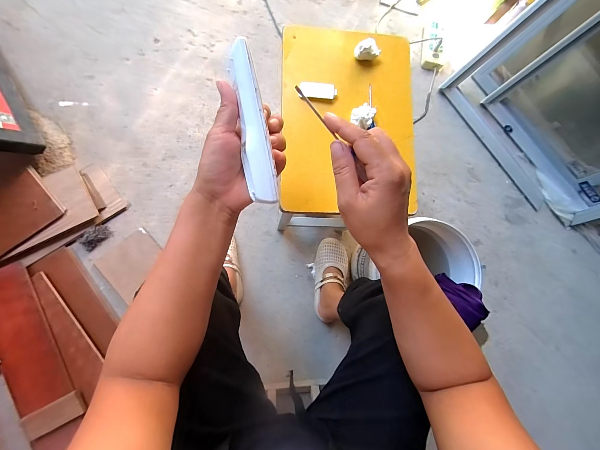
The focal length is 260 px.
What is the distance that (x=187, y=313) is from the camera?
276mm

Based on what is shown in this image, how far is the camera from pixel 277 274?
2.702ft

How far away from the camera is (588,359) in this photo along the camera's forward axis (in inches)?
37.05

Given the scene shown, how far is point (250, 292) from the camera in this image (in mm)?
807

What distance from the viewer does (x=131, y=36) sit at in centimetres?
85.9

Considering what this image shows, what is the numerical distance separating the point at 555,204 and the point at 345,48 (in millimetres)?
985

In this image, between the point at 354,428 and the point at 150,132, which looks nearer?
the point at 354,428

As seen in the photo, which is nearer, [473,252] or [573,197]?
[473,252]

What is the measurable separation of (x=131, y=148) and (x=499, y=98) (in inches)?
49.54

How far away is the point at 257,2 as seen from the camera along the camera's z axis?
2.988ft

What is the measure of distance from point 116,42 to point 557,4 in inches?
50.80

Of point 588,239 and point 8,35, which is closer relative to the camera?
point 8,35

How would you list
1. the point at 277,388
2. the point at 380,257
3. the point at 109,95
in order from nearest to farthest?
the point at 380,257 < the point at 277,388 < the point at 109,95

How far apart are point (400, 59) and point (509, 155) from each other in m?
0.761

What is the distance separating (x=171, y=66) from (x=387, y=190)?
0.967m

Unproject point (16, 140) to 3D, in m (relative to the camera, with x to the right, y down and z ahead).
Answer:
(-0.735, -0.218, 0.675)

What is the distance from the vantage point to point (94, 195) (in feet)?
2.534

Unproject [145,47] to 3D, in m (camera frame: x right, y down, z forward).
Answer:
(-0.513, -0.590, 0.864)

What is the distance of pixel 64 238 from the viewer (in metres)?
0.745

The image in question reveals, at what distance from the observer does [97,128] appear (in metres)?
0.824

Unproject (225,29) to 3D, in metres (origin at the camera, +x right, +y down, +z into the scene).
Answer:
(-0.256, -0.671, 0.893)

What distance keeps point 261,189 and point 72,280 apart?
810mm

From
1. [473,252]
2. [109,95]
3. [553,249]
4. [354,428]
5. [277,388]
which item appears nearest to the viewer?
[354,428]
